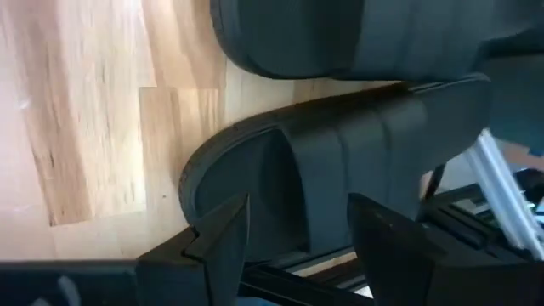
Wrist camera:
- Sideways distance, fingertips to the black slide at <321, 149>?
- Approximately 1.3 cm right.
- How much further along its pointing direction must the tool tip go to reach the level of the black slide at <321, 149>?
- The black slide at <321, 149>: 3.2 cm.
